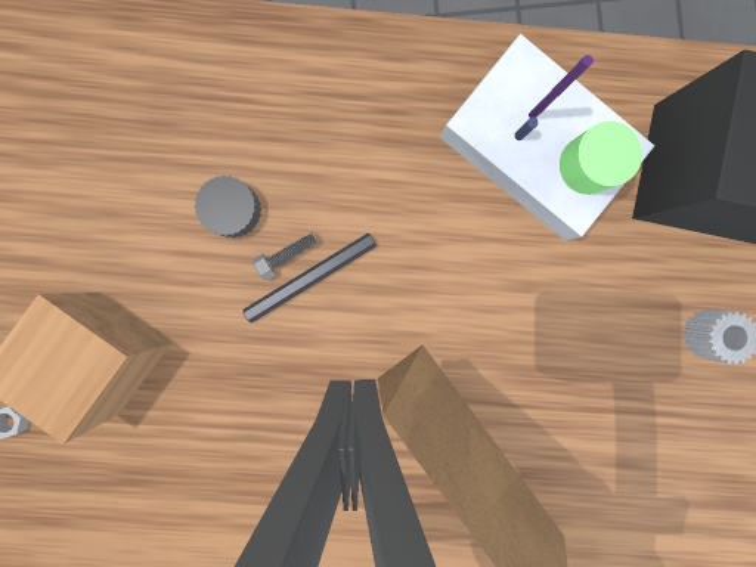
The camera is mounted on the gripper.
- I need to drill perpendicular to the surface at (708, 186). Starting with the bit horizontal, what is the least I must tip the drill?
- approx. 0°
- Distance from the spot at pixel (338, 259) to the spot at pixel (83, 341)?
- approx. 13 centimetres
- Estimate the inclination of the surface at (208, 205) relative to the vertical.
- approx. 90°
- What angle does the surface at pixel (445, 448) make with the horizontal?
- approx. 67°
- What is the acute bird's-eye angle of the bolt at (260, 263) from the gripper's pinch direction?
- approx. 30°
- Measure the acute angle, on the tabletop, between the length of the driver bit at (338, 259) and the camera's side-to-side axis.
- approx. 32°
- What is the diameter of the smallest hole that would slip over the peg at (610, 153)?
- approx. 3 centimetres
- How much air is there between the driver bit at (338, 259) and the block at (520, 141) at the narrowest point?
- approx. 7 centimetres
